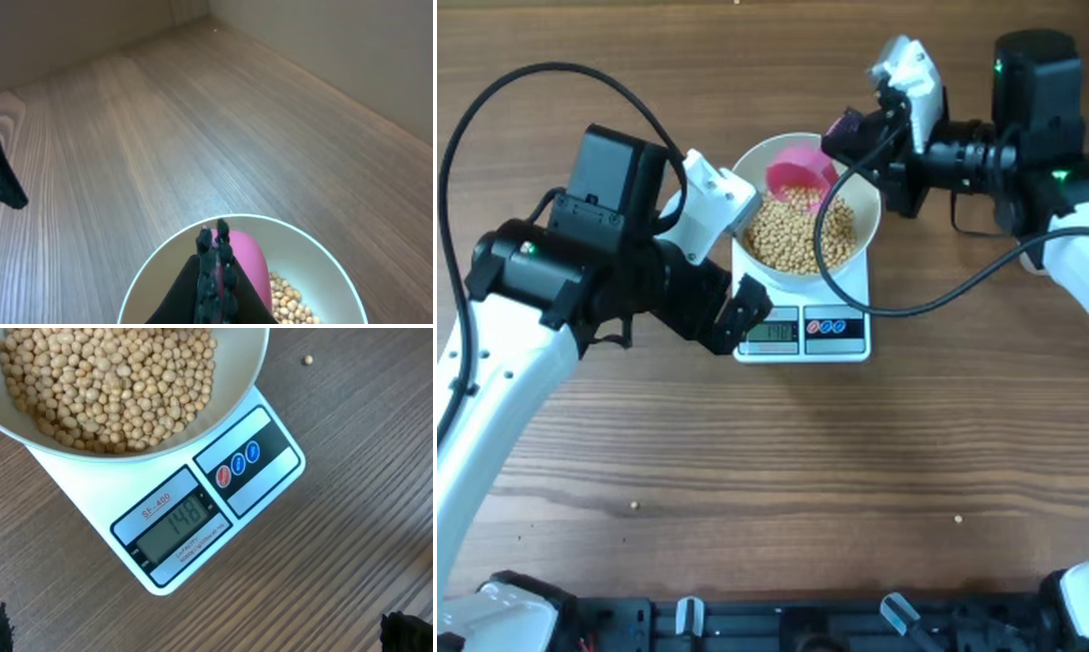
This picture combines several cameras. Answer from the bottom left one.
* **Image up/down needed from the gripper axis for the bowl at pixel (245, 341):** Up.
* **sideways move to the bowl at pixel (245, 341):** Right 2 cm.
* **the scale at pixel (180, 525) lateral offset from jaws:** Left 2 cm.
